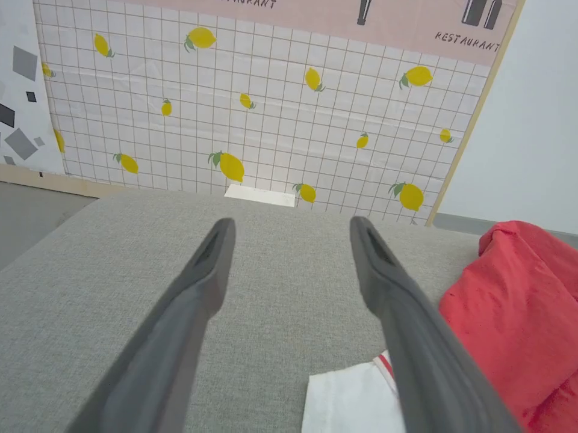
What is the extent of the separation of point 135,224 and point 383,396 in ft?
1.04

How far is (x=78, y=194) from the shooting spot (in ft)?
3.37

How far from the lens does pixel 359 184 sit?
3.111 ft

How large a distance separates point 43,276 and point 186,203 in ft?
0.61

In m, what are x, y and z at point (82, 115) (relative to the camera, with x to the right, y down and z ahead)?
(-0.642, -0.314, 0.867)

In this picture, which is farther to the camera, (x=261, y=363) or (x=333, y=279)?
(x=333, y=279)

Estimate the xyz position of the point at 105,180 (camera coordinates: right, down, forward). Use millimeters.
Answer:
(-637, -125, 984)

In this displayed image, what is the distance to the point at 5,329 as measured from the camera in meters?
0.22

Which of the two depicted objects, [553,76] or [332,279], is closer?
[332,279]

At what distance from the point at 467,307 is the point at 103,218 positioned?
0.42 meters

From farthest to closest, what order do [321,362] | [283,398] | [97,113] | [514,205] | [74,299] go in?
[514,205]
[97,113]
[74,299]
[321,362]
[283,398]

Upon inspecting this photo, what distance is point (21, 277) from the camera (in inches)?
10.54

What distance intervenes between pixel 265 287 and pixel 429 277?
0.19 metres

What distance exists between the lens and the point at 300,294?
28.2 cm

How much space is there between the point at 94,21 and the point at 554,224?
1767mm

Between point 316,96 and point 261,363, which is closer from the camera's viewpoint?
point 261,363

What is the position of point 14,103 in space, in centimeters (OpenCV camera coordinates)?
(-86.6, -35.5, 85.3)

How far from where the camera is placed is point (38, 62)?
30.92 inches

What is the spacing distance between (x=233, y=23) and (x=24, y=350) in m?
0.80

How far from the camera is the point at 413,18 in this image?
0.71 metres

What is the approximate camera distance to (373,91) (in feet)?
2.63

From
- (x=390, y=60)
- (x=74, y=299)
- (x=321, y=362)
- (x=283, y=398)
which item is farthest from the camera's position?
(x=390, y=60)

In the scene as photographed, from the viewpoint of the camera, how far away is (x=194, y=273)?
80mm
